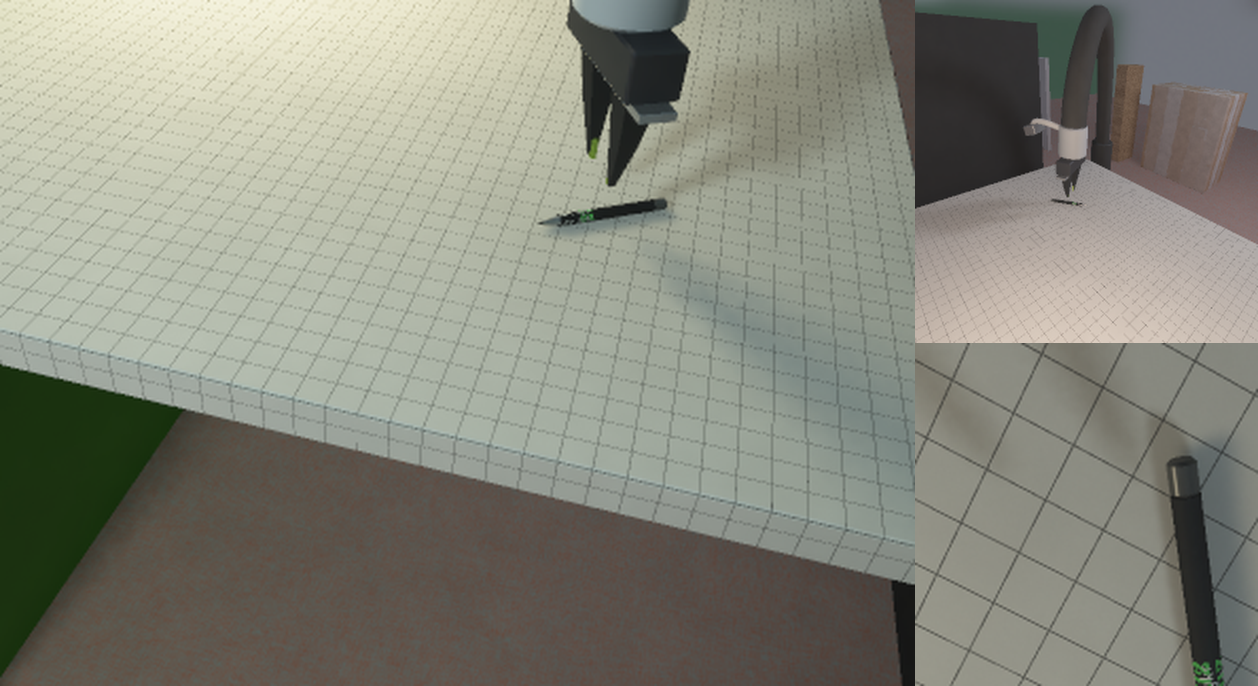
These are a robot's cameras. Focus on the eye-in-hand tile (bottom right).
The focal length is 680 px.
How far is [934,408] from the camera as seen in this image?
0.636 ft

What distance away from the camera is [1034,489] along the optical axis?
19.5cm

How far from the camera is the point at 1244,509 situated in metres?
0.184

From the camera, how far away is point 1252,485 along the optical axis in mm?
181
